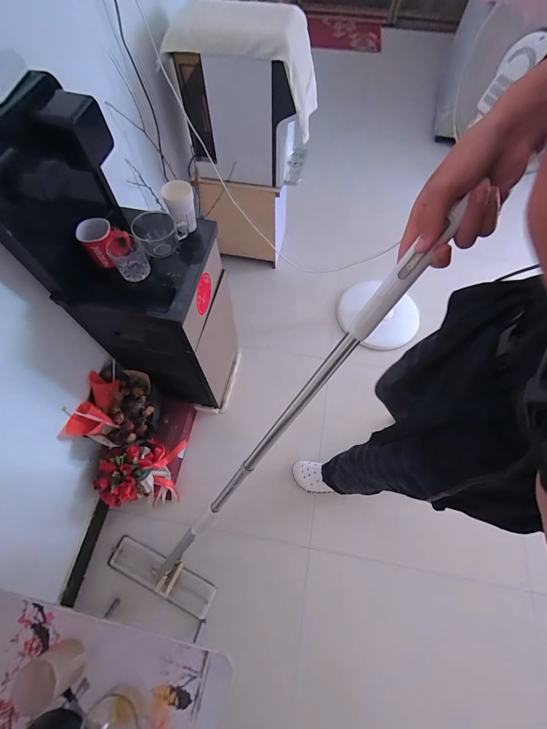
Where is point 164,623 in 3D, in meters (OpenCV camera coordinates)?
(-0.371, 0.886, 1.064)

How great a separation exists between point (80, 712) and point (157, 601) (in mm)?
544

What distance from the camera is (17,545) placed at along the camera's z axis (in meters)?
0.920

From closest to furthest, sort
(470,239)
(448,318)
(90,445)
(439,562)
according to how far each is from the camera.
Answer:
(470,239) → (448,318) → (90,445) → (439,562)

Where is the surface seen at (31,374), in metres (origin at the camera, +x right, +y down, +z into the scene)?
(-0.699, 0.030, 0.902)

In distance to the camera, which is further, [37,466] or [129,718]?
[37,466]

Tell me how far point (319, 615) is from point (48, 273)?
4.477ft

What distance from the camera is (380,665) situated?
1.149 metres

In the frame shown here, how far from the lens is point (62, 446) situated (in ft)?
3.194

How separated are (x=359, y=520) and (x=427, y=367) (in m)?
0.996

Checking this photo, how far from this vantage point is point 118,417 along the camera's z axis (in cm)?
105.6

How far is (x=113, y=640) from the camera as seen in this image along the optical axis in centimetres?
65.7

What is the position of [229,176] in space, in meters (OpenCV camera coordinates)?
(-0.174, -0.747, 1.238)

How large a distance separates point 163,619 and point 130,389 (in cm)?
80.2

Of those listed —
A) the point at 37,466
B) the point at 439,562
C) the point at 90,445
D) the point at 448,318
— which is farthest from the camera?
the point at 439,562

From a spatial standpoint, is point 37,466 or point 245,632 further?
point 245,632

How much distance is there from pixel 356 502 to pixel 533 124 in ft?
4.436

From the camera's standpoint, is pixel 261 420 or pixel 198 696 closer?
pixel 198 696

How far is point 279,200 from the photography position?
1279 mm

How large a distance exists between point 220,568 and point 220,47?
5.351 feet

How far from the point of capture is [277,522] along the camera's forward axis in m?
1.276

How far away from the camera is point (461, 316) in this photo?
1.612 feet

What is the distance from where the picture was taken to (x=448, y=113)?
179.5 cm
